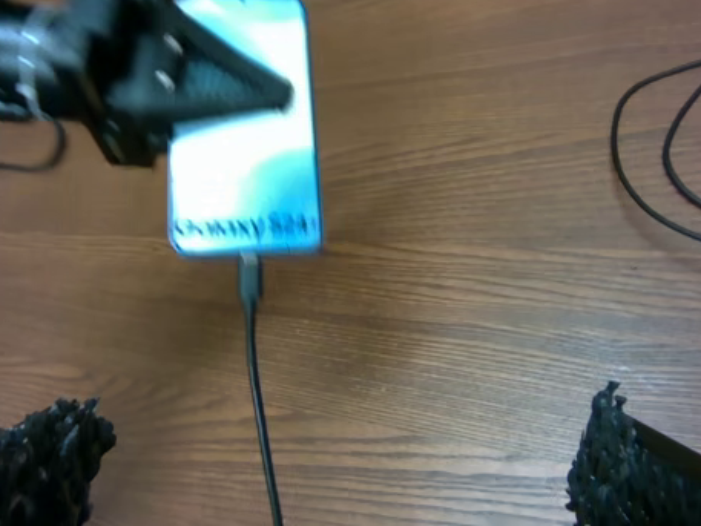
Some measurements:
<question>From the jaws, how far left or right is the phone at (x=244, y=183)?
(a) left by 5 centimeters
(b) right by 5 centimeters</question>
<answer>(a) left by 5 centimeters</answer>
<question>how far do the fingers have to go forward to get to the phone at (x=244, y=183)
(a) 18 centimeters
(b) 38 centimeters</question>
<answer>(a) 18 centimeters</answer>
